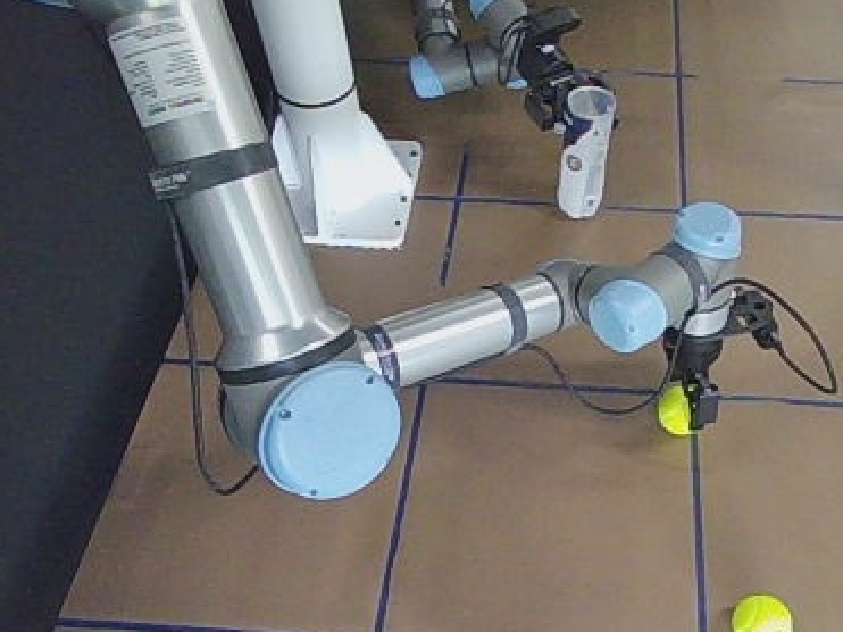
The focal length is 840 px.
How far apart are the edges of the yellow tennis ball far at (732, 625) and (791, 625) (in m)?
0.07
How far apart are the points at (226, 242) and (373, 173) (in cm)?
83.7
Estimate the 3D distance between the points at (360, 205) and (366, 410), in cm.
84.8
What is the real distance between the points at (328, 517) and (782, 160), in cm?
104.9
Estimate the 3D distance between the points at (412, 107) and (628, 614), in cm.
108.2
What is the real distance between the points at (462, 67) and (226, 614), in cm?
97.7
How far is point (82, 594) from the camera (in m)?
1.06
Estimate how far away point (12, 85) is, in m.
0.98
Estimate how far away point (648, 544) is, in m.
1.10
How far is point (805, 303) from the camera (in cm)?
134.9
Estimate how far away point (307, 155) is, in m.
1.35
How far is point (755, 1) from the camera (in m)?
1.87
